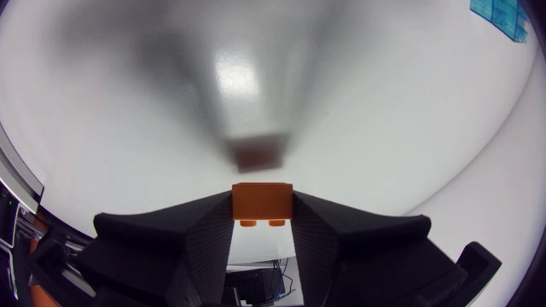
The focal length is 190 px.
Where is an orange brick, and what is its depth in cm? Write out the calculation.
Location: (262, 203)
Edges: (262, 182), (262, 219)
Apparent span = 219 - 182 = 37 px
True span ~ 1.9 cm
Depth = focal length * true span / apparent span = 190 * 1.9 / 37 = 9.8 cm
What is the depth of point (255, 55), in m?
0.068
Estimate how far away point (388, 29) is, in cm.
6.1
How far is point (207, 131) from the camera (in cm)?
9.5
